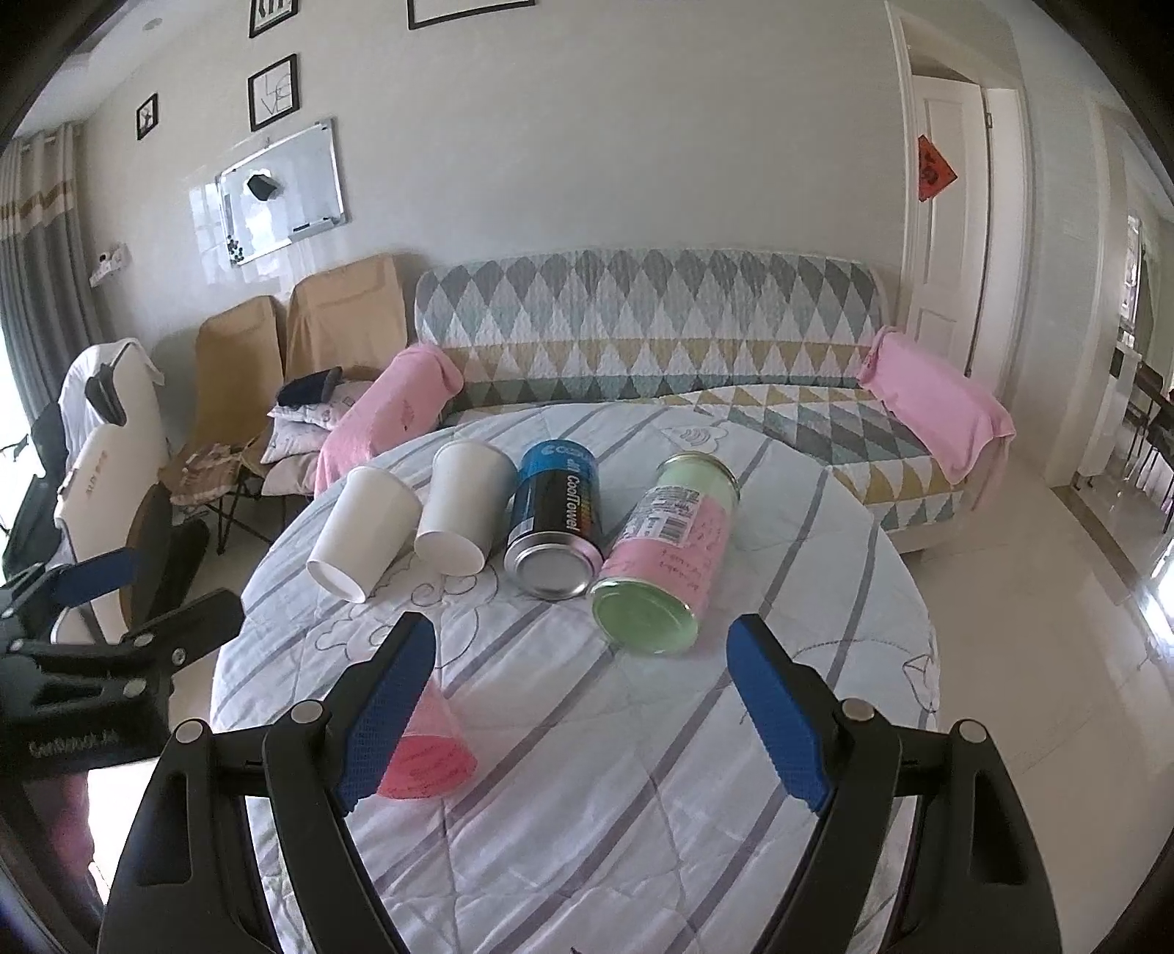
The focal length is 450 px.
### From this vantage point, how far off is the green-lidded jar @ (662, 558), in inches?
approx. 9.4 inches

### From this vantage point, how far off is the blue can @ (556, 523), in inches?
approx. 10.9 inches

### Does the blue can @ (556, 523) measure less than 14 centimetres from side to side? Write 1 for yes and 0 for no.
1

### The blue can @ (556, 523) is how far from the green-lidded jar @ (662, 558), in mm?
approx. 72 millimetres

